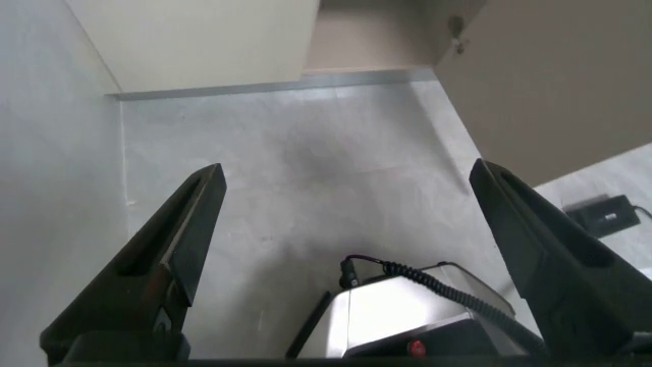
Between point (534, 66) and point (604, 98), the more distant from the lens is point (534, 66).
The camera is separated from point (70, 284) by 18.5 in.
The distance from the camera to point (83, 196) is 21.0 in.
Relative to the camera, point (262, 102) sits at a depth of 34.7 in.
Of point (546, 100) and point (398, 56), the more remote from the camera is point (398, 56).
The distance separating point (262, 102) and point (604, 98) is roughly 28.4 in.
